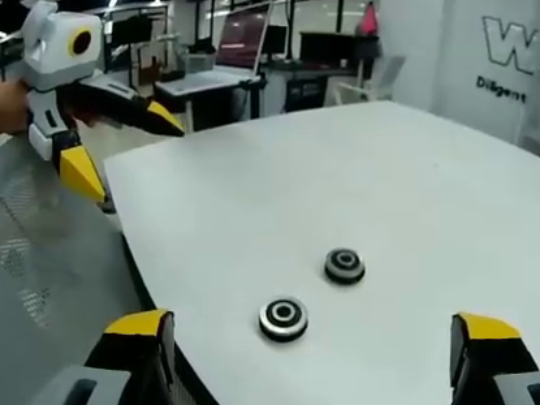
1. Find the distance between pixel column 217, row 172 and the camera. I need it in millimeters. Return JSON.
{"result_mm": 475}
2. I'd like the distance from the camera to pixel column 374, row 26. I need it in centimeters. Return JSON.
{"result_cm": 197.1}
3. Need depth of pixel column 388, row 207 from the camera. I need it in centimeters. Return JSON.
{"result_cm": 39.1}
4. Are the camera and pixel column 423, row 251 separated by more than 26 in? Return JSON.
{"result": false}
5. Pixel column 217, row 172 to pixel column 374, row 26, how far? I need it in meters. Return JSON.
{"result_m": 2.349}
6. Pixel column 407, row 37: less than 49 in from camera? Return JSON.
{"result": false}
